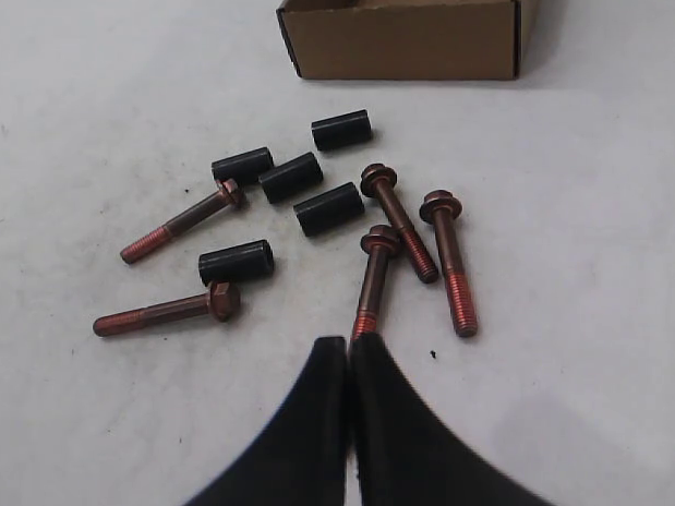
Let me check the distance from the surface at (x=237, y=326) to the box at (x=402, y=40). Answer in cm. Digits only.
Answer: 19.6
what is distance of the surface at (x=56, y=105) to the camera
Answer in cm. Digits only.
Answer: 43.8
The surface at (x=164, y=363) or the box at (x=402, y=40), which one's closer?
Answer: surface at (x=164, y=363)
How far away from the viewer does the surface at (x=237, y=326) sit, in cm? Digits only.
Answer: 25.2
What's the spatial distance between the surface at (x=438, y=224) and the surface at (x=303, y=323), in cm? Digits only.
Answer: 7.8
